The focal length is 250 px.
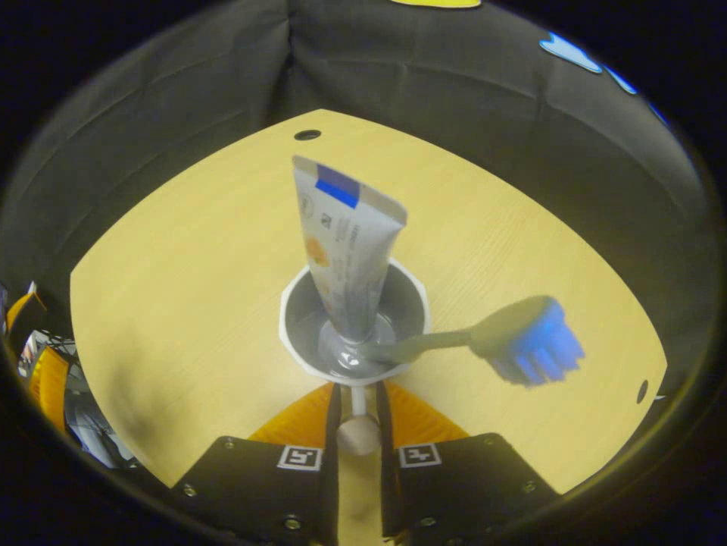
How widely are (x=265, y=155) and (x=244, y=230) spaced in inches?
8.24

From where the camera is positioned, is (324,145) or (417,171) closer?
(417,171)

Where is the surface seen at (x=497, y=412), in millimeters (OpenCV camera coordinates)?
(131, 152, 171)

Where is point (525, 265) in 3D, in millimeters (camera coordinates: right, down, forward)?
(205, -13, 258)

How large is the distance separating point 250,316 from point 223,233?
13.8cm

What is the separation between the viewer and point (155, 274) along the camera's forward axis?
0.772 feet

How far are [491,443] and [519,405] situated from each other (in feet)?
0.59

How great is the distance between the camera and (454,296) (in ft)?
0.77

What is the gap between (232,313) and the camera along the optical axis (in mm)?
221

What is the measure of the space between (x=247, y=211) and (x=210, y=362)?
0.22 m

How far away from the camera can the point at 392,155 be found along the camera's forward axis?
36.7cm

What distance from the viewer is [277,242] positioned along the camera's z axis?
0.27 metres

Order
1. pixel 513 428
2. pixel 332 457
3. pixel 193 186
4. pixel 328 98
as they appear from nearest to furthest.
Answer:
pixel 332 457 → pixel 513 428 → pixel 193 186 → pixel 328 98

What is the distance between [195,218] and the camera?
0.28 meters

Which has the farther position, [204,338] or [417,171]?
[417,171]

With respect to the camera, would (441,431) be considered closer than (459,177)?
Yes

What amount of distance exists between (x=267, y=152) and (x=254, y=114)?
484mm

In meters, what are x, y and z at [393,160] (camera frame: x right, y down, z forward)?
(0.050, -0.210, 0.359)

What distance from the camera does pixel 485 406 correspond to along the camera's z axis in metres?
0.18

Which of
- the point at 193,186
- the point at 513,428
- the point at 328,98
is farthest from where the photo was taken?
the point at 328,98

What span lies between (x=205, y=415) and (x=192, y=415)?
0.062ft

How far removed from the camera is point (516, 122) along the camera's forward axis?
0.27m

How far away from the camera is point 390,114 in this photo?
17.59 inches
